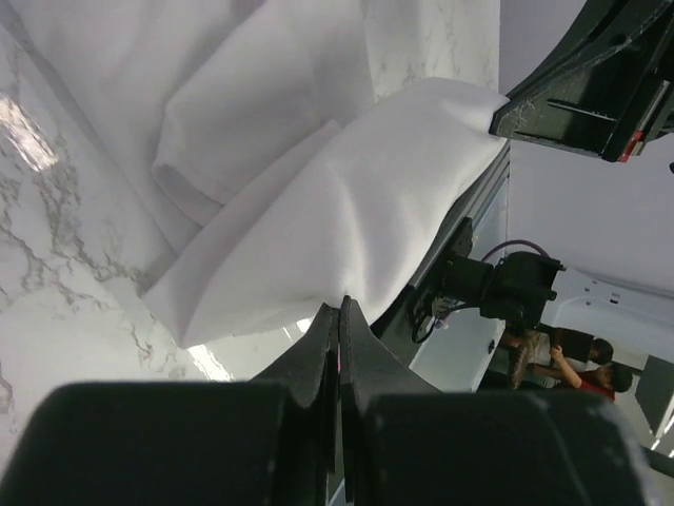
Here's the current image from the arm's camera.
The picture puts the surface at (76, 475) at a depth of 30 mm.
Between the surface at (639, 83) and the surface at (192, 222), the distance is 273 mm.
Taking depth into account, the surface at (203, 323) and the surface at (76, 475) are 202 mm apart.
